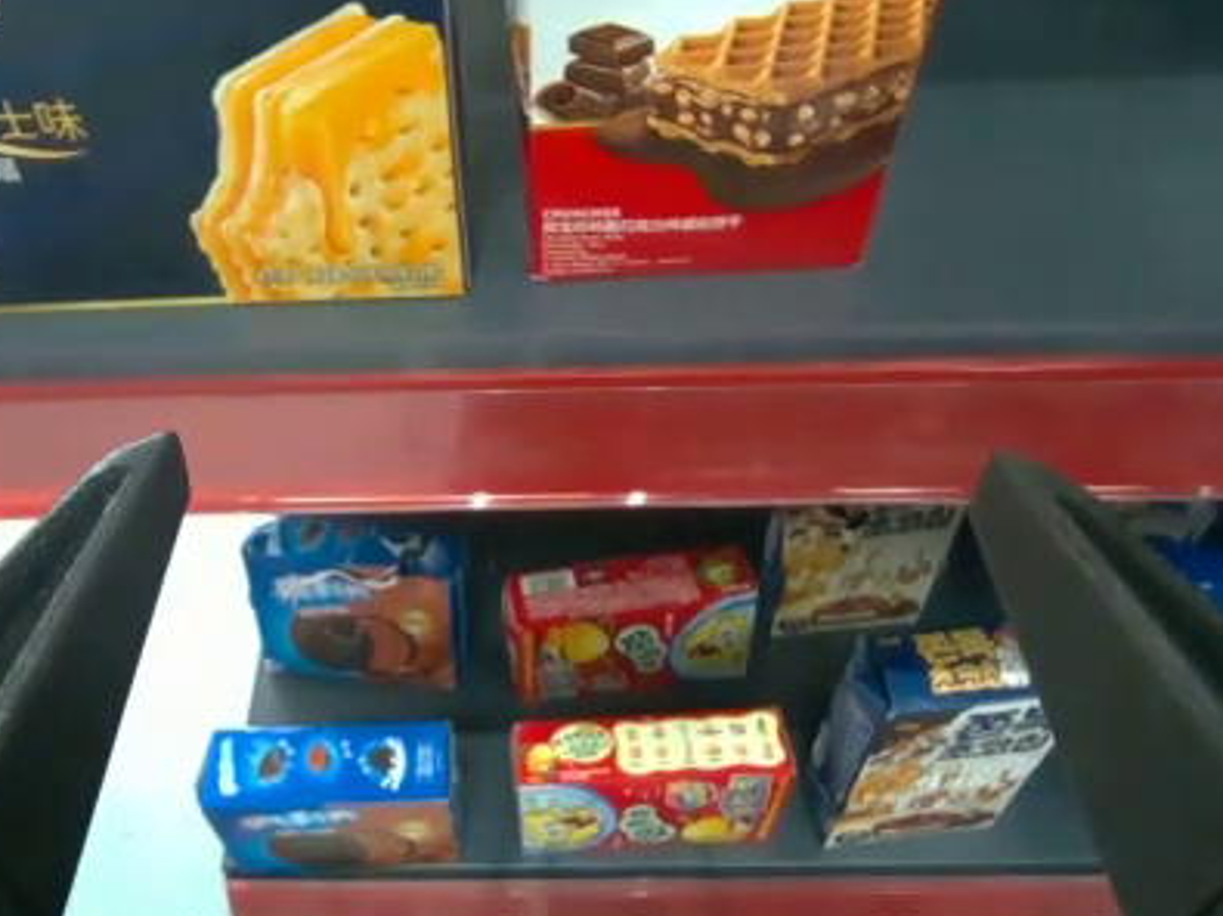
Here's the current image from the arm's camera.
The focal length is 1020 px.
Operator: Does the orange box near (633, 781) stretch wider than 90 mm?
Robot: Nope
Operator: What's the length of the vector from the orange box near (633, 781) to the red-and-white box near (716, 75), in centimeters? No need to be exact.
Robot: Roughly 38 cm.
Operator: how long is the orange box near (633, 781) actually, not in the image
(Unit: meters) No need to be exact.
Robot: 0.14 m or so.
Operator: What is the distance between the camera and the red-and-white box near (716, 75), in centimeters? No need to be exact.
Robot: Roughly 23 cm from the viewpoint.
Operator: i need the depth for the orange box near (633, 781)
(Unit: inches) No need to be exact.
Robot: 21 in or so.
